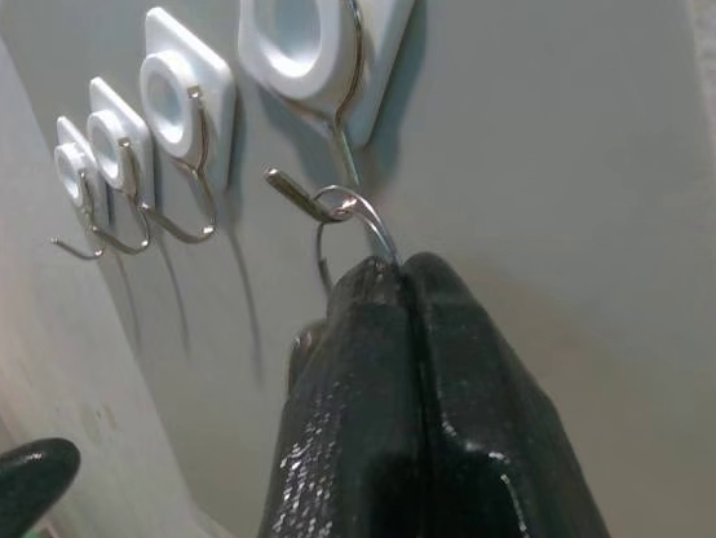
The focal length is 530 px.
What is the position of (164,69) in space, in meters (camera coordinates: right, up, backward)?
(-0.056, 0.058, -0.150)

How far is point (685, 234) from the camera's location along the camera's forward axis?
8.0 cm

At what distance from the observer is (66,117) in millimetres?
253

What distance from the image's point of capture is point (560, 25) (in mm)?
80

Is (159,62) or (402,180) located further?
(159,62)

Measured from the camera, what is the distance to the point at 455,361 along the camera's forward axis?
66 mm

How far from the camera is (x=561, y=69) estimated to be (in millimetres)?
83

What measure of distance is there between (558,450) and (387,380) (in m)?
0.021

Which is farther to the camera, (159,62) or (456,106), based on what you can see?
(159,62)

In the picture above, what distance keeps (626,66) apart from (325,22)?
5.4 cm

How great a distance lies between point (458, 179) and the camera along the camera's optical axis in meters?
0.104

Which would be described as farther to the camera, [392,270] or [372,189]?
[372,189]

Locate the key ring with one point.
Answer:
(344, 210)

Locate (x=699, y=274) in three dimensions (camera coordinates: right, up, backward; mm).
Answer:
(53, -1, -81)

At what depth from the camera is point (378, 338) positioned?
68 mm

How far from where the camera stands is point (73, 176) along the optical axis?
258 mm

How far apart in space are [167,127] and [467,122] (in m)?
0.107
